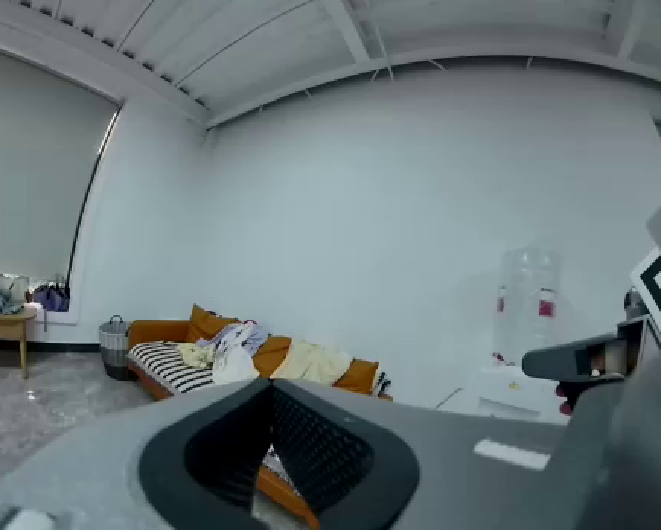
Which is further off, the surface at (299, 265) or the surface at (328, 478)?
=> surface at (299, 265)
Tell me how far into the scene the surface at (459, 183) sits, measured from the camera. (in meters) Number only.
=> 1.26
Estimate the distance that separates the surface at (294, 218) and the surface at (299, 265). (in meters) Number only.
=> 0.36
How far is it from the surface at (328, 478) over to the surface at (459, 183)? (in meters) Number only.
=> 1.50
